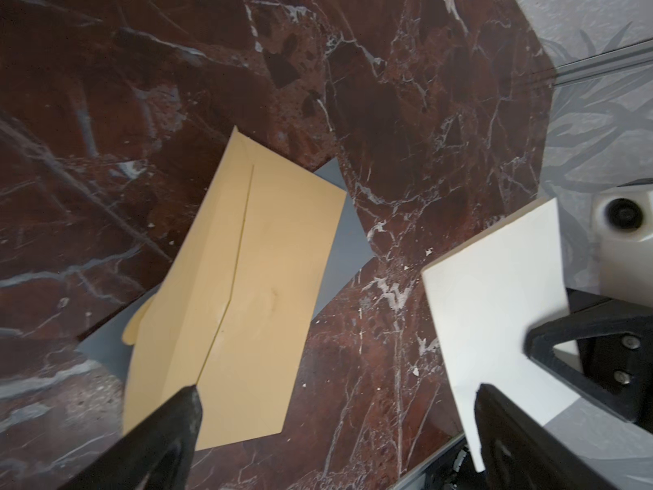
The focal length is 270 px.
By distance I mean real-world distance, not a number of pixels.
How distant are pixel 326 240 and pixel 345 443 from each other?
224mm

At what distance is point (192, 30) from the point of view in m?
0.179

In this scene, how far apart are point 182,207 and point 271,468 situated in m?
0.233

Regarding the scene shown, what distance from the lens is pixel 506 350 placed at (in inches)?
6.18

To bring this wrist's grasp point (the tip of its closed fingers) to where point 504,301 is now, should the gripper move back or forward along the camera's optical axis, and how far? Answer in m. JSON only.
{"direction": "forward", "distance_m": 0.054}

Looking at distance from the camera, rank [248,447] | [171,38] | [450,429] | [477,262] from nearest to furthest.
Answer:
[477,262], [171,38], [248,447], [450,429]

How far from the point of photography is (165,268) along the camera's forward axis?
0.613 feet

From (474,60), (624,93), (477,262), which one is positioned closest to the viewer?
(477,262)

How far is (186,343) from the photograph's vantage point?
0.199m

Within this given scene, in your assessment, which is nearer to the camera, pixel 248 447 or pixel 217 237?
pixel 217 237

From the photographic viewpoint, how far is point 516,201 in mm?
535

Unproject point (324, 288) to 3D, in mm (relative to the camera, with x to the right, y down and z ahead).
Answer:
(-1, 40, 268)

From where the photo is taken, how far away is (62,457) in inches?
6.59

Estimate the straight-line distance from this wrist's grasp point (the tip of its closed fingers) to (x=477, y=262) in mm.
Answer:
96

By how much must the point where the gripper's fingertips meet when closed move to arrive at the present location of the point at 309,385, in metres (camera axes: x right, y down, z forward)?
(-0.020, 0.081, 0.178)

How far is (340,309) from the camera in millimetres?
285

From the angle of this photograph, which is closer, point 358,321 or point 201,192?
point 201,192

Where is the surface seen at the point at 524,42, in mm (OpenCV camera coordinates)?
(354, -338, 474)

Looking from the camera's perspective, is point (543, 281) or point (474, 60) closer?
point (543, 281)

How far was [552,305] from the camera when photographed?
16.3 cm

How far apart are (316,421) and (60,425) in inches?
7.92

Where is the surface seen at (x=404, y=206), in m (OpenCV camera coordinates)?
(0.094, -0.043, 0.327)

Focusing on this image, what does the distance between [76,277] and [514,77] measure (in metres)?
0.632

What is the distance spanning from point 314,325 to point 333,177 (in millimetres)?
134

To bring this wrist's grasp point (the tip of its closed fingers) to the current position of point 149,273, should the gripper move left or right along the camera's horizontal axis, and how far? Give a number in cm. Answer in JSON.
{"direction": "left", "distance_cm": 11.7}

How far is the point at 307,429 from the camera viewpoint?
277 millimetres

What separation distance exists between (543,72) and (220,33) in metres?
0.658
